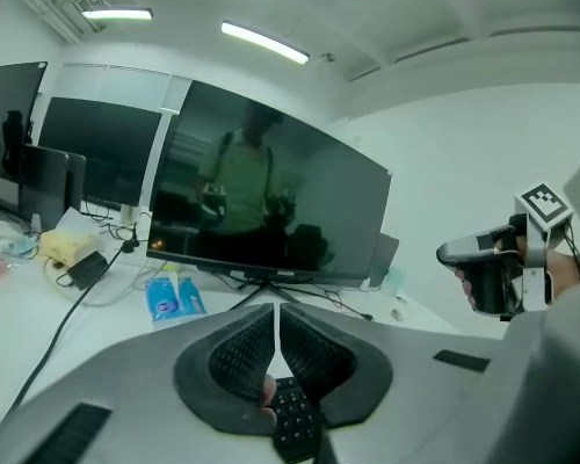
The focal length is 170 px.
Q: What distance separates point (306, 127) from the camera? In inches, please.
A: 14.2
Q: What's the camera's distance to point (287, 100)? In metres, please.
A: 2.474
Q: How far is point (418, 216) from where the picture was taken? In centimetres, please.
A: 140.1
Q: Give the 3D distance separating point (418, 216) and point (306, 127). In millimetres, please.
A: 1522
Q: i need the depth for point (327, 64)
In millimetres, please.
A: 2448
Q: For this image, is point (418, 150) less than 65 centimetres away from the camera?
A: No
